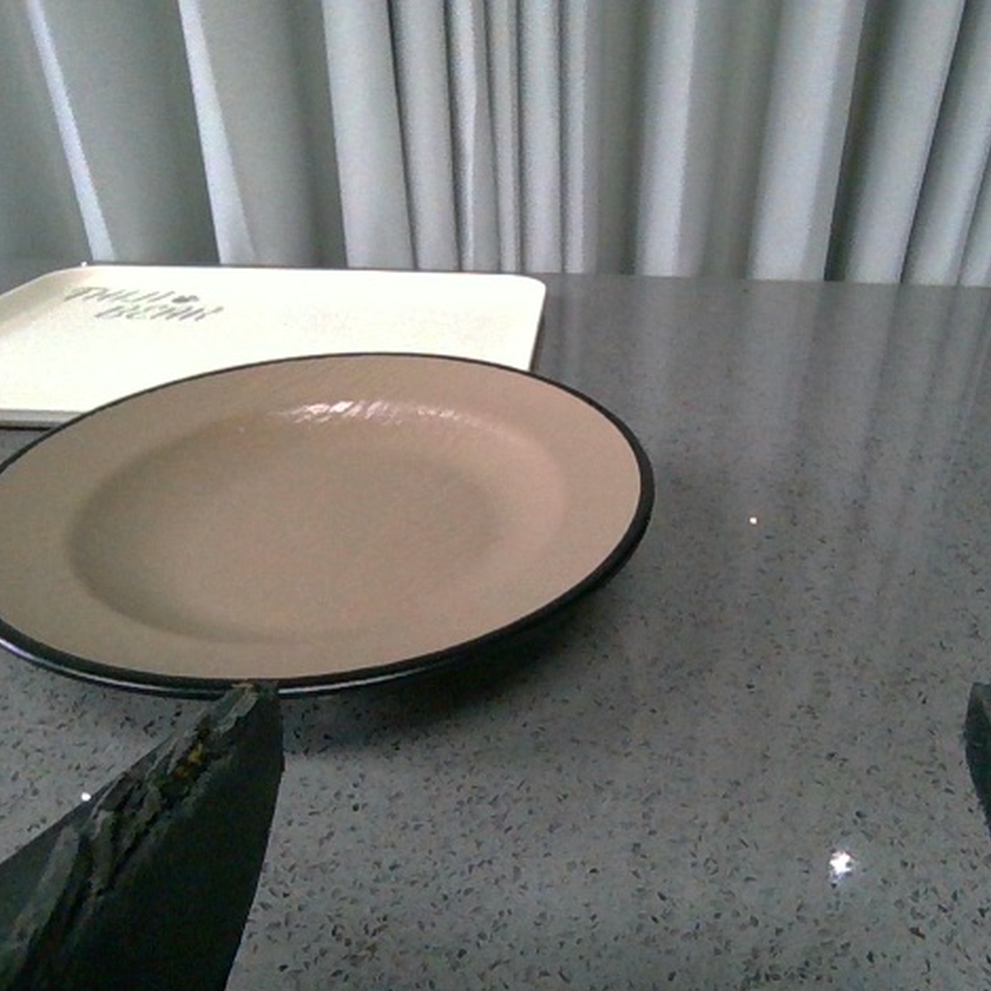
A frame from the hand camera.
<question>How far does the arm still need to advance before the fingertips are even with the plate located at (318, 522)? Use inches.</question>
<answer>Close to 7.6 in.</answer>
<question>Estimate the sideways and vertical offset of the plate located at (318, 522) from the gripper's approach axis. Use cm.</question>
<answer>It's 9.0 cm left and 8.9 cm down in the gripper's frame.</answer>
